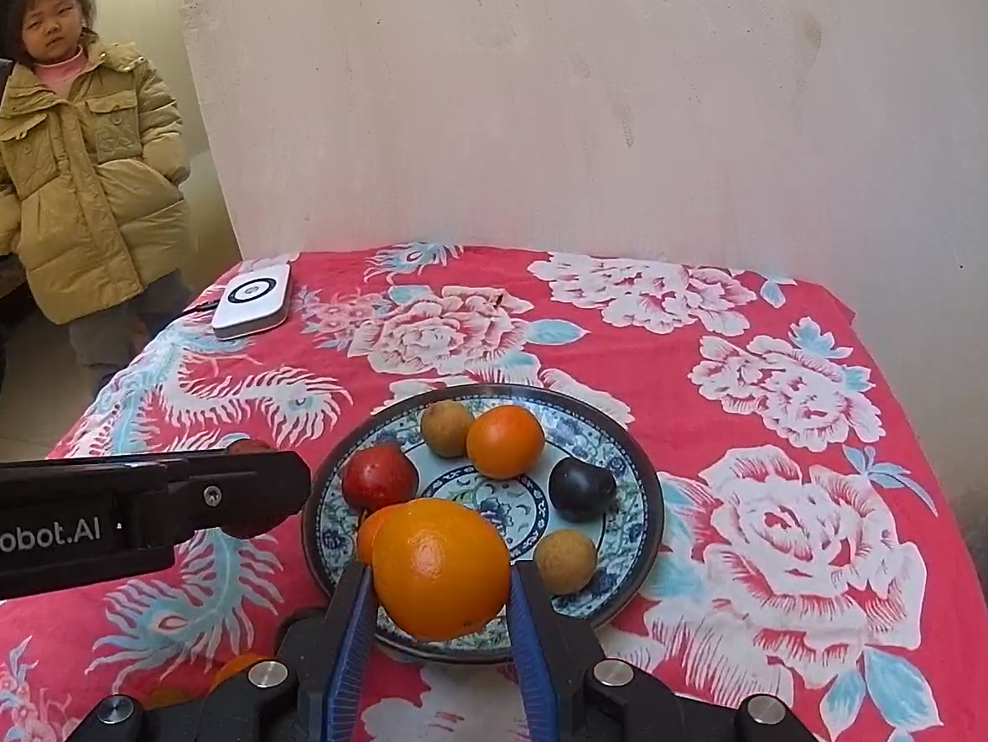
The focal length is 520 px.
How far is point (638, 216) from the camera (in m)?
0.363
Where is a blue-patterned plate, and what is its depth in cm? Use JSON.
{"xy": [626, 536], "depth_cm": 19.2}
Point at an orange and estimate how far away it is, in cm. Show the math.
Pixel: (440, 562)
Edges: (441, 499), (441, 640)
Size in pixels = 640 - 499 = 141 px
True size: about 3.2 cm
Distance = focal length * true size / size in pixels = 520 * 3.2 / 141 = 11.8 cm
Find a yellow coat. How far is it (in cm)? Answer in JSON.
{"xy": [86, 172], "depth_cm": 61.8}
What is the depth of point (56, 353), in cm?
169.3
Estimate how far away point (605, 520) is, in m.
0.203
